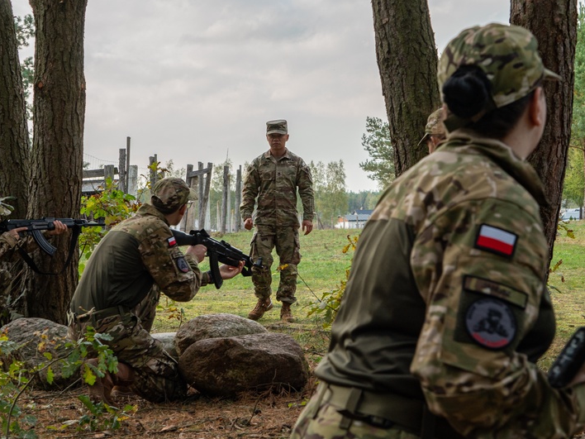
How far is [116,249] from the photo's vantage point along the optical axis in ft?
16.6

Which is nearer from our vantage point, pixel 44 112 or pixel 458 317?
pixel 458 317

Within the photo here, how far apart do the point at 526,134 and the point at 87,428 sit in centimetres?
383

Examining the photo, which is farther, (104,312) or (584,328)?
(104,312)

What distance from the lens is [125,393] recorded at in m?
5.55

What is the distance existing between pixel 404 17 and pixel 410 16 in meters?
0.04

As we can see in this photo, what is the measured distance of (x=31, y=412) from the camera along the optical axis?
492 centimetres

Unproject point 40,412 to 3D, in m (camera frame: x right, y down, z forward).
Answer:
(-1.81, 1.38, 5.14)

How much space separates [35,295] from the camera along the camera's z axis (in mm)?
7017

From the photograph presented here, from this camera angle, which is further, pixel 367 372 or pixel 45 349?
pixel 45 349

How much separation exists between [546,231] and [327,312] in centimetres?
163

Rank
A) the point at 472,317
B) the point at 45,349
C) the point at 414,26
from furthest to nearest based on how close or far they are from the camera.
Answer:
1. the point at 45,349
2. the point at 414,26
3. the point at 472,317

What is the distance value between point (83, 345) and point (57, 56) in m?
3.53

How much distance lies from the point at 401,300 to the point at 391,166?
41231 mm

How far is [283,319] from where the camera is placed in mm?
8812

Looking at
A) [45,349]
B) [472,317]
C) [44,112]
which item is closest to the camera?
[472,317]

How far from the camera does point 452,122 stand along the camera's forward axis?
1.77 meters

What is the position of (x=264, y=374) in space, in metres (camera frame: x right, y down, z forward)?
(-0.21, 1.18, 5.42)

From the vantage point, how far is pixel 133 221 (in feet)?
17.0

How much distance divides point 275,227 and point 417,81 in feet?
15.9

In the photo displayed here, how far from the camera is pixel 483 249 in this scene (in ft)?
4.86

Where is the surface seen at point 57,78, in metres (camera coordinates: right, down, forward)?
(-2.27, -1.36, 6.82)

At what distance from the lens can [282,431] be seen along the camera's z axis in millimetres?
4471
